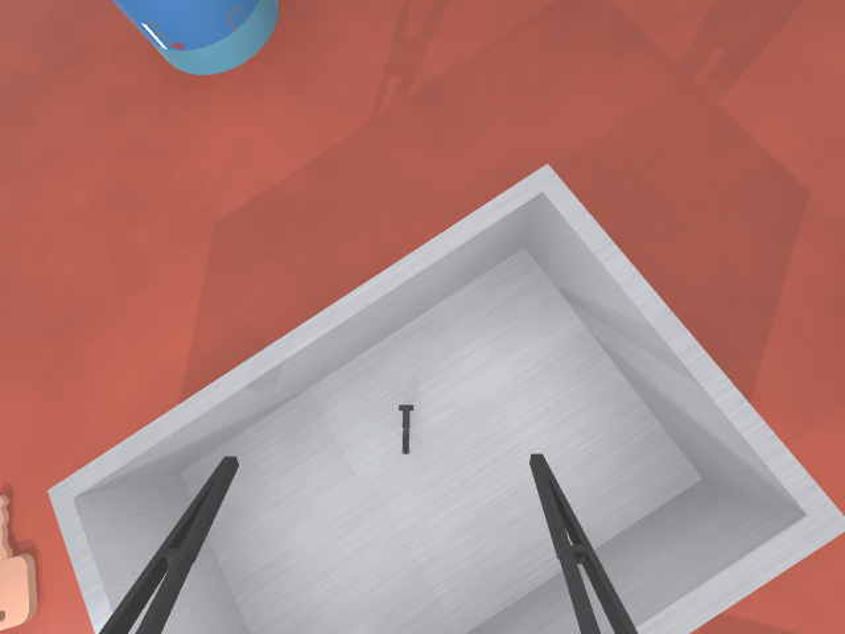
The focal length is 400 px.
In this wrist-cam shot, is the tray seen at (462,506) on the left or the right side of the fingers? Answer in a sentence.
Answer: The lateral correction needed for the tray seen at (462,506) is to the right.
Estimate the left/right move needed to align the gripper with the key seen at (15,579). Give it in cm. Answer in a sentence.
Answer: The side-to-side move that centers the gripper on the key seen at (15,579) is 15.6 cm to the left.
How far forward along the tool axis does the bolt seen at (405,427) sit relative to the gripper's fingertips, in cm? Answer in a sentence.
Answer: The axial distance from the jaws to the bolt seen at (405,427) is 2.8 cm.
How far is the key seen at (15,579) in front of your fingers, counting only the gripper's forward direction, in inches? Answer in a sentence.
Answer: The key seen at (15,579) lies ahead of the gripper tips, along the gripper axis, by 0.3 in.
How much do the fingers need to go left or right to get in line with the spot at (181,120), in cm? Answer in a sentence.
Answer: The sideways correction needed to align the end effector with the spot at (181,120) is 11.0 cm to the left.
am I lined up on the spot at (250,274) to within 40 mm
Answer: nope
